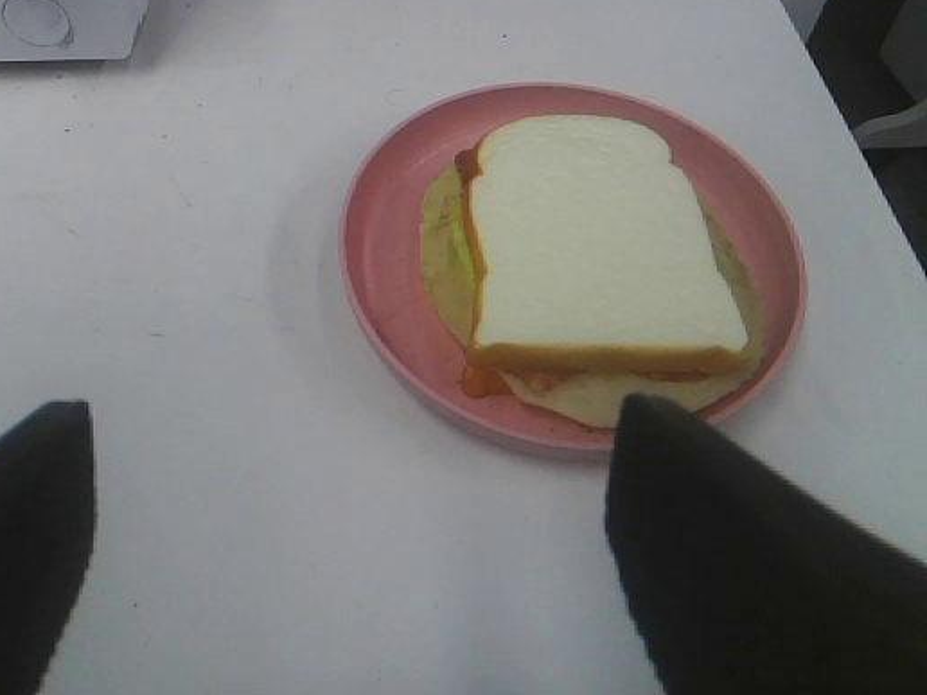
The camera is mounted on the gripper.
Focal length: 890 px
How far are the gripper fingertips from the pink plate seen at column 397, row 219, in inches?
The fingertips are 12.5 in from the pink plate seen at column 397, row 219.
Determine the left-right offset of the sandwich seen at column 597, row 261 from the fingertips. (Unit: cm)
Should be 10.5 cm to the right.
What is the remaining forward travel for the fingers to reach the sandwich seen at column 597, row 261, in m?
I'd say 0.235 m.
